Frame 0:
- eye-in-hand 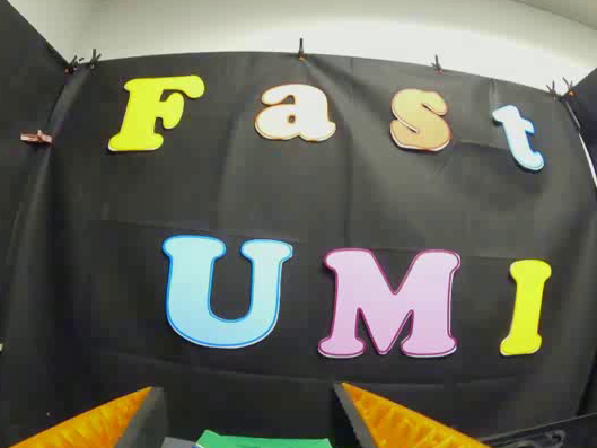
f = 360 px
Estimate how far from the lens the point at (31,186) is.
87.3 cm
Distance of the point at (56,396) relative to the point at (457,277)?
114.1 cm
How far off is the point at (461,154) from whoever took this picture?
99.2 cm
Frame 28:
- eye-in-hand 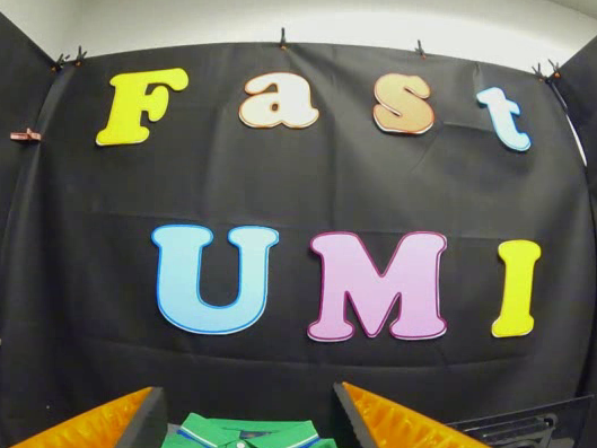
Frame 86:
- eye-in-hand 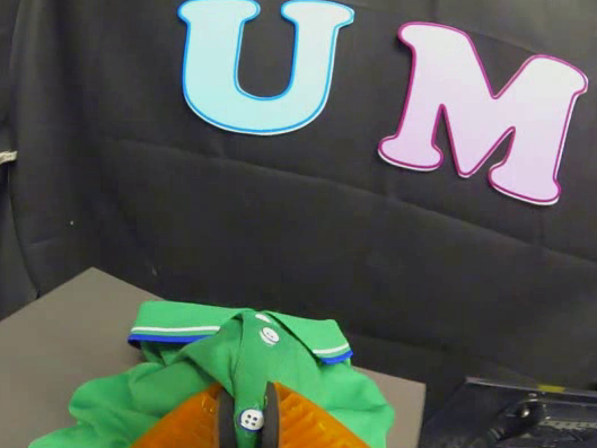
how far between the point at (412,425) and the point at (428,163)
50.1 cm
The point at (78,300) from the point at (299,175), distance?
46.1 cm
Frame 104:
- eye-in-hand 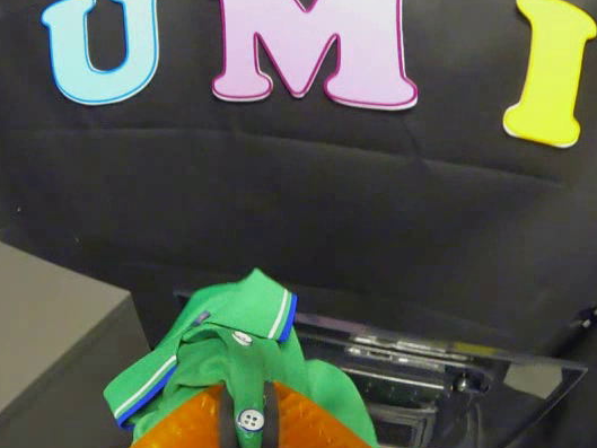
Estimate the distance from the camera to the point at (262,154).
64.7 cm
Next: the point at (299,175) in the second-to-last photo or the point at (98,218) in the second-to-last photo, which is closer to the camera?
The point at (299,175) in the second-to-last photo
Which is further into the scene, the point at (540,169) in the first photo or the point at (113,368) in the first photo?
The point at (540,169) in the first photo
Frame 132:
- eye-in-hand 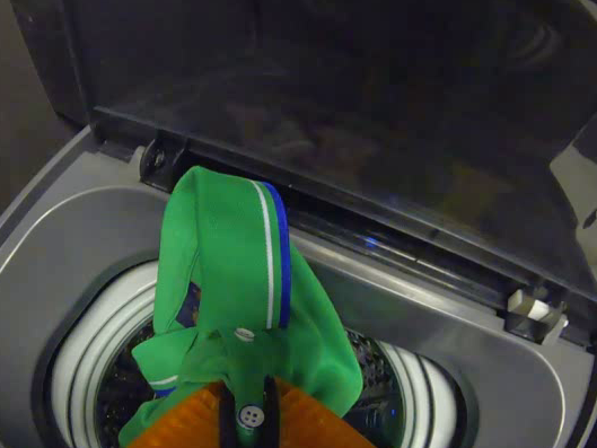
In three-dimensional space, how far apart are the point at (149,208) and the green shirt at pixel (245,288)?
11.6 cm
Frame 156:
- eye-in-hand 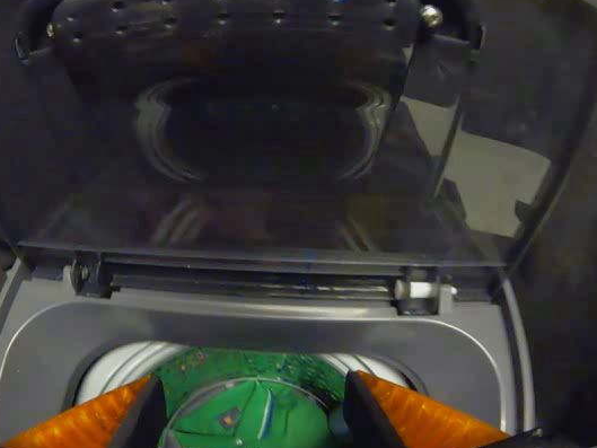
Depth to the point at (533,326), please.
24.4 cm
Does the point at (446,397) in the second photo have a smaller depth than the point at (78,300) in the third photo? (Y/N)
N
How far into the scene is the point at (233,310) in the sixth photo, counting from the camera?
23.4 cm
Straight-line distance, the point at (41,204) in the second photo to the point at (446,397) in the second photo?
131.2 cm
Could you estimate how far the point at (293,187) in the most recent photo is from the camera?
19.9 cm
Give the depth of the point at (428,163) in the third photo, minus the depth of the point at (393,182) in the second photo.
-34.1 cm
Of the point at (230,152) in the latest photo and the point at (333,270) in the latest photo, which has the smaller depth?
The point at (230,152) in the latest photo
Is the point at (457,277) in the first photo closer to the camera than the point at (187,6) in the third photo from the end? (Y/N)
N
